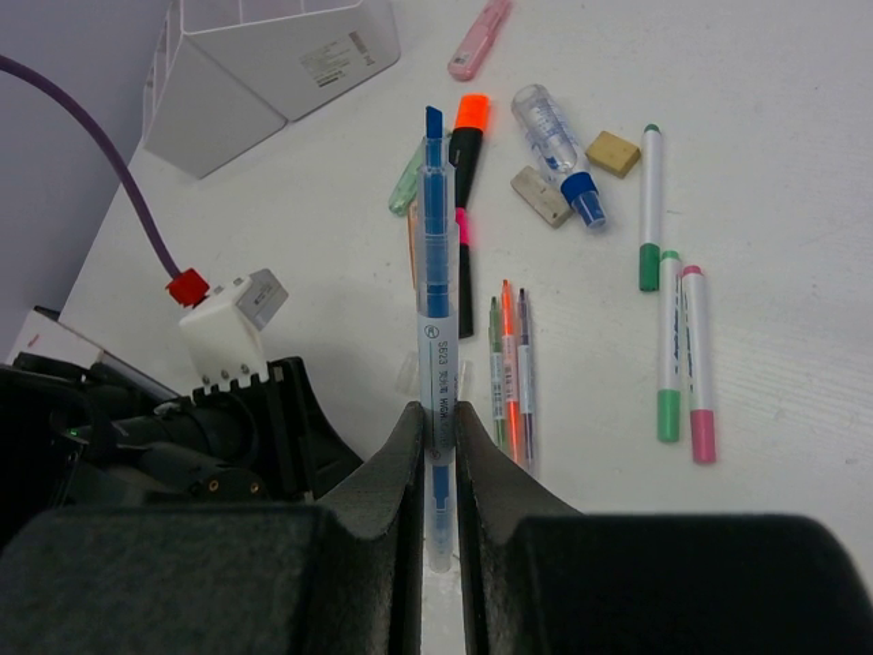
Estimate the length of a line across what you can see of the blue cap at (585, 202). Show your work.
Physical span ≈ 4.2 cm
Edges: (571, 174), (597, 226)
Apparent span = √((597 − 571)² + (226 − 174)²) = 58 px
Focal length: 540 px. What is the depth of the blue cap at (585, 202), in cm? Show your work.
Depth = focal length × physical span / apparent span = 540 × 4.2 / 58 = 39.1 cm
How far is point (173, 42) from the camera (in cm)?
52.5
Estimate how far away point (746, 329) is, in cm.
32.3
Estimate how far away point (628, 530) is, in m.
0.03
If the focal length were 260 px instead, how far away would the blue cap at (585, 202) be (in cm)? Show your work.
Depth = focal length × physical span / apparent span = 260 × 4.2 / 58 = 18.8 cm
